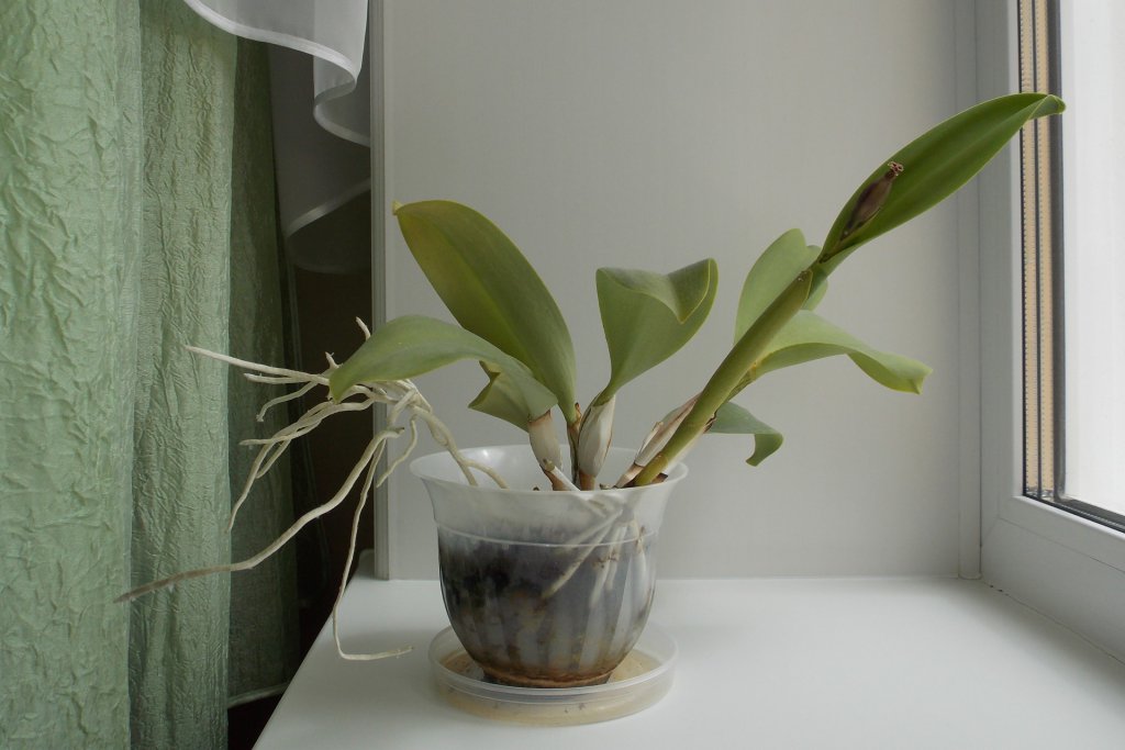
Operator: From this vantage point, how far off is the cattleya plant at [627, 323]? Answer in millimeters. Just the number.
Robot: 691
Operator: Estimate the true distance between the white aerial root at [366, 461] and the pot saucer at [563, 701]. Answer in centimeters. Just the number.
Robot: 17
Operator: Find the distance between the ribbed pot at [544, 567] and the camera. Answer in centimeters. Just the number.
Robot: 67
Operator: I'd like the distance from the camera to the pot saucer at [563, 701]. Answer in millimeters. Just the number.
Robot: 682
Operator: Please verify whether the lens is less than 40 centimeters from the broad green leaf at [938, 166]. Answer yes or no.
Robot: No
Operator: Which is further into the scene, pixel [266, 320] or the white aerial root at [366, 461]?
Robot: pixel [266, 320]
